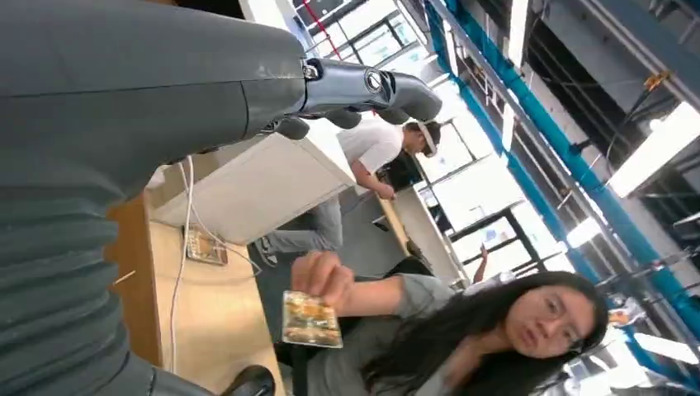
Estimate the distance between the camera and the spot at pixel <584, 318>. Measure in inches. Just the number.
25.1
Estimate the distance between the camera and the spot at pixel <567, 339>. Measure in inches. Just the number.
25.2
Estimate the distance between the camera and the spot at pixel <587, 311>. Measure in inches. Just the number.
25.1
